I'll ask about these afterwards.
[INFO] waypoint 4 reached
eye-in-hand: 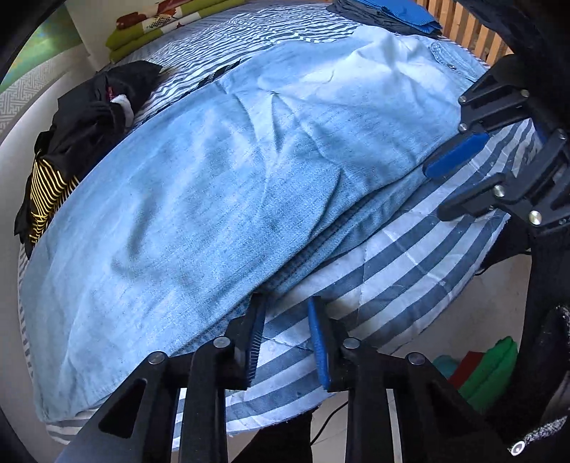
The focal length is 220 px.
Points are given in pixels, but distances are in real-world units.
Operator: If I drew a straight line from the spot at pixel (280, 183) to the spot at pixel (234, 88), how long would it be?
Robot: about 6.7 in
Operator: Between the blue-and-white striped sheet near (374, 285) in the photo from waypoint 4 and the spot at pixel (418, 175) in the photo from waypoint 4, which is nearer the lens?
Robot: the blue-and-white striped sheet near (374, 285) in the photo from waypoint 4
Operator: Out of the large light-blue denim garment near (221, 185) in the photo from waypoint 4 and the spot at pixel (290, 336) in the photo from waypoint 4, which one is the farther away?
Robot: the large light-blue denim garment near (221, 185) in the photo from waypoint 4
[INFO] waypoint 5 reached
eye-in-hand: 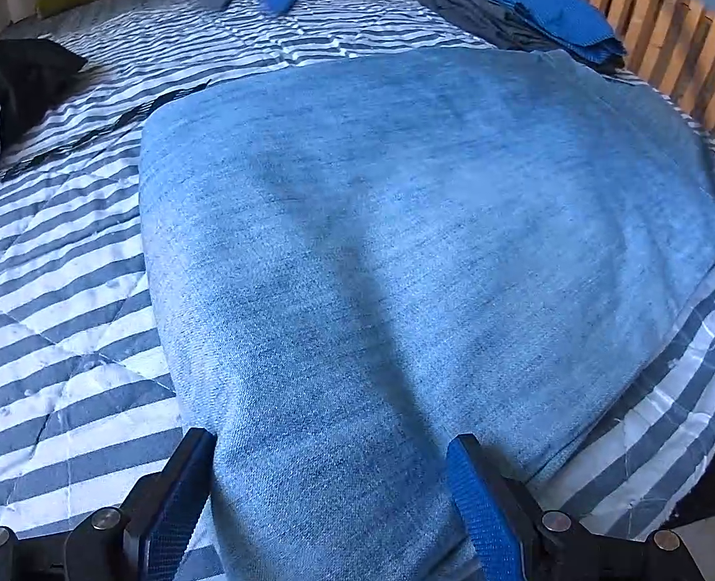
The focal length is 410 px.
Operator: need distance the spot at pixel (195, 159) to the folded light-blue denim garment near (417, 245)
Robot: about 4.0 in
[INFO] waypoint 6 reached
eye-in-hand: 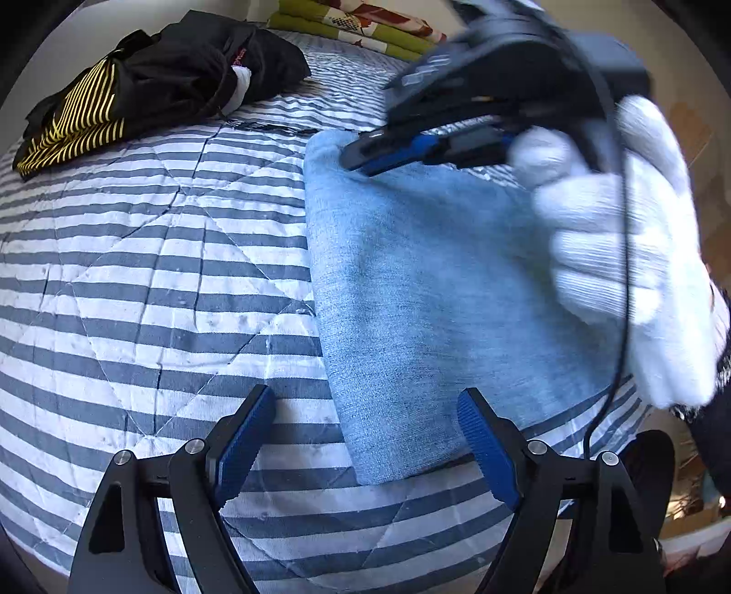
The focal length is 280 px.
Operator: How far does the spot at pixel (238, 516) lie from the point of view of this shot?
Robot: about 3.5 in
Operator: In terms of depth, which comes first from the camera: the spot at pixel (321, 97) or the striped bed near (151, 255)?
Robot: the striped bed near (151, 255)
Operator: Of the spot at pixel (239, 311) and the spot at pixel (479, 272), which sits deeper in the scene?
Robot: the spot at pixel (479, 272)
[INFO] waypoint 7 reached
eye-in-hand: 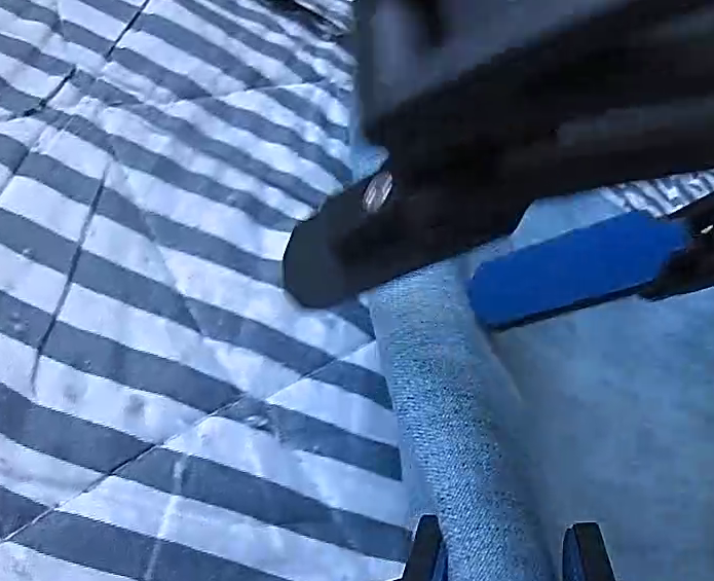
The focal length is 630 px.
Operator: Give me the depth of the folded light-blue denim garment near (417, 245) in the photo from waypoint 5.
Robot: about 6.0 in
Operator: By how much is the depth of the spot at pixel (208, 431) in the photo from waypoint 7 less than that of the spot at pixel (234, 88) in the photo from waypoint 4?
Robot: 2.4 in
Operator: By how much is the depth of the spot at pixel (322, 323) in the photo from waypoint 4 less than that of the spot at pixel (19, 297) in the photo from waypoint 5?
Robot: 2.3 in
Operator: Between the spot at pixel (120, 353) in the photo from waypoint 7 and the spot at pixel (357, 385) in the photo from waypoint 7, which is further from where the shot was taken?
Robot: the spot at pixel (357, 385) in the photo from waypoint 7
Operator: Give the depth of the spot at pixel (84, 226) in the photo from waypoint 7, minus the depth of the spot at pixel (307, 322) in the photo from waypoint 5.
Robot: 1.7 in
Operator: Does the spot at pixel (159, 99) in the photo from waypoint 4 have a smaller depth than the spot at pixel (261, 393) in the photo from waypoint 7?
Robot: no
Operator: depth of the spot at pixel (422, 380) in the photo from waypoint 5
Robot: about 4.9 in
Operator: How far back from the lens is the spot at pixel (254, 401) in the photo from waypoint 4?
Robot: about 4.4 in
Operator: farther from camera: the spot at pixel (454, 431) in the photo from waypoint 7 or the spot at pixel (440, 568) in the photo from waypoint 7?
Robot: the spot at pixel (454, 431) in the photo from waypoint 7
